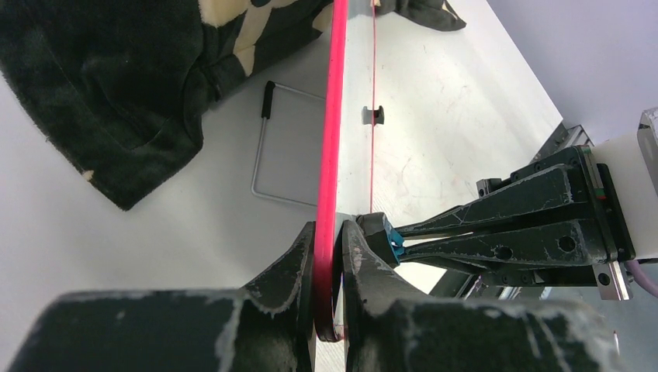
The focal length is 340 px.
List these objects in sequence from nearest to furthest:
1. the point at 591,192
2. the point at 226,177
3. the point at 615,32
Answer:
the point at 591,192 < the point at 226,177 < the point at 615,32

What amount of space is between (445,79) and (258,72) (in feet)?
1.233

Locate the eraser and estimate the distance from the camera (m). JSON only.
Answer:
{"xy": [386, 233], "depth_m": 0.197}

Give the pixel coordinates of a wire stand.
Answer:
(268,102)

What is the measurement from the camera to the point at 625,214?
0.160 metres

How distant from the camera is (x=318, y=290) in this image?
10.3 cm

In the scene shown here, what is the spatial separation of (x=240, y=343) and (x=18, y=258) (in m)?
0.318

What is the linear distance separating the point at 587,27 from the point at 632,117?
245mm

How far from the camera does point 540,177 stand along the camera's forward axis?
17.6cm

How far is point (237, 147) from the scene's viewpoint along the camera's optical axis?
375mm

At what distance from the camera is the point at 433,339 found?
3.2 cm

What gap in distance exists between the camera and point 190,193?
334 mm

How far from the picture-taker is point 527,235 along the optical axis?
17.8 centimetres

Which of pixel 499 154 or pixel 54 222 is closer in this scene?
pixel 54 222

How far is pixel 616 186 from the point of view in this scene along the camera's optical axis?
162 millimetres

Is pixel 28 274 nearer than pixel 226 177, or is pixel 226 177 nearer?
pixel 28 274

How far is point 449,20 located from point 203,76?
0.561m

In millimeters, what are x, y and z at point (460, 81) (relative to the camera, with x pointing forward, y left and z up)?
(658, -249, 208)

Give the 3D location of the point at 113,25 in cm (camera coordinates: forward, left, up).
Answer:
(26.2, 17.4, 12.8)
